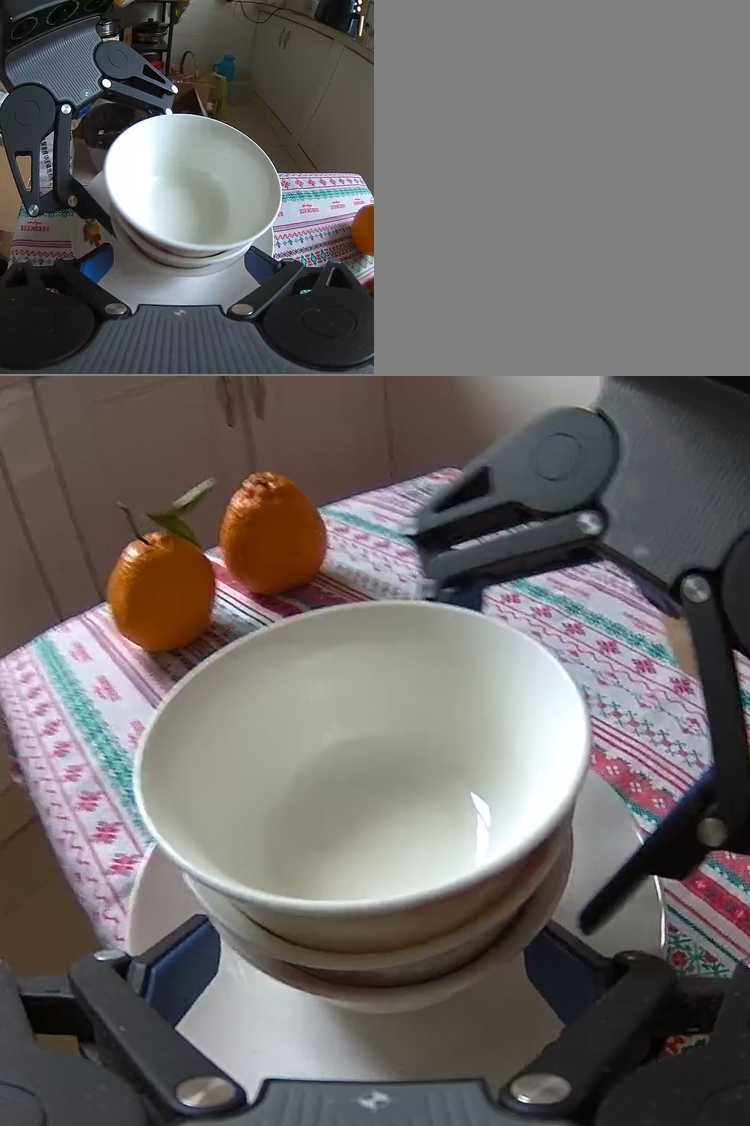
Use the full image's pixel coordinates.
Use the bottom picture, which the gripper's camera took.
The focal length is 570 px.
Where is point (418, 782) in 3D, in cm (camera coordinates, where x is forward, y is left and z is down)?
(16.6, -1.3, 0.9)

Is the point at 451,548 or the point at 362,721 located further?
the point at 451,548

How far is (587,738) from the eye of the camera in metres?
0.122

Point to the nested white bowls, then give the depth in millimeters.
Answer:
(365, 766), 168 millimeters

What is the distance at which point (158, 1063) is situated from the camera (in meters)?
0.061

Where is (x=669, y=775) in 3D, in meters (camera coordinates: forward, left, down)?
(0.267, -0.152, 0.010)

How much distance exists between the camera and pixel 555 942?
12.1cm

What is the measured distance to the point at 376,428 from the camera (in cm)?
119.2

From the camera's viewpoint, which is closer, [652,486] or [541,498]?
[652,486]

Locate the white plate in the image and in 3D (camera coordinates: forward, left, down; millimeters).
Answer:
(350, 1033), at (182, 9, 99)

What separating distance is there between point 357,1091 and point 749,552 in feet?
0.486

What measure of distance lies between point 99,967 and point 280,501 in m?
0.362

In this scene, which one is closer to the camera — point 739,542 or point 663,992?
point 663,992

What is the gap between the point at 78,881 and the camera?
0.819 ft

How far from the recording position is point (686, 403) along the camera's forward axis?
0.410 ft

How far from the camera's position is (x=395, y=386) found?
3.677 ft

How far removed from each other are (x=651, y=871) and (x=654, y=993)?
0.060 metres

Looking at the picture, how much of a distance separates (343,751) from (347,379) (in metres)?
1.213

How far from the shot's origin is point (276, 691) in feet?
0.533
